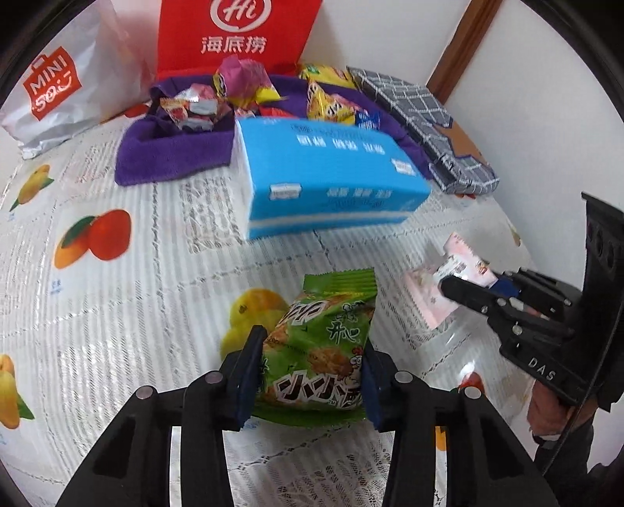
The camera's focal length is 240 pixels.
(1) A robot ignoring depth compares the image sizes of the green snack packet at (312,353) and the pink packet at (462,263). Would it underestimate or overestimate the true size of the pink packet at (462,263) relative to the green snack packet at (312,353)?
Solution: underestimate
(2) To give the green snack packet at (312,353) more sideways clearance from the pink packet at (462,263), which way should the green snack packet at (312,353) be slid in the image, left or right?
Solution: left
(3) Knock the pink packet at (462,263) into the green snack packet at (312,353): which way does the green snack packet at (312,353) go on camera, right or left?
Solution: left
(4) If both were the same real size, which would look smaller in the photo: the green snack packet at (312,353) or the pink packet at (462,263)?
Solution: the pink packet
